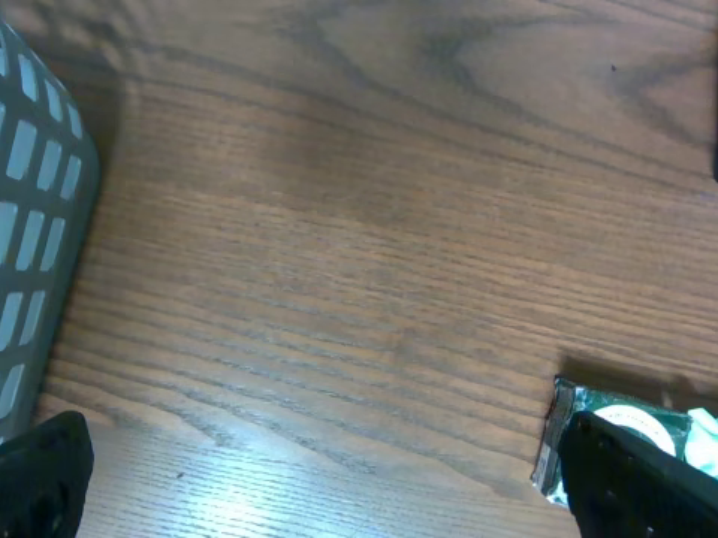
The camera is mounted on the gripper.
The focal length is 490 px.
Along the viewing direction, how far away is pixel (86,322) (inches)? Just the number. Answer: 10.6
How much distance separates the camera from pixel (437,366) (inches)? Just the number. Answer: 11.1
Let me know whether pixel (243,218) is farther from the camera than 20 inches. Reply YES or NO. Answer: NO
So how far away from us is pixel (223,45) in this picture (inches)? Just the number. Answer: 11.2
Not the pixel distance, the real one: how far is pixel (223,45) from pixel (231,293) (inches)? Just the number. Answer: 5.9
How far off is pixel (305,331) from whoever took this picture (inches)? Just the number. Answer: 10.9
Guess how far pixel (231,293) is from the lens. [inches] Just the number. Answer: 10.9
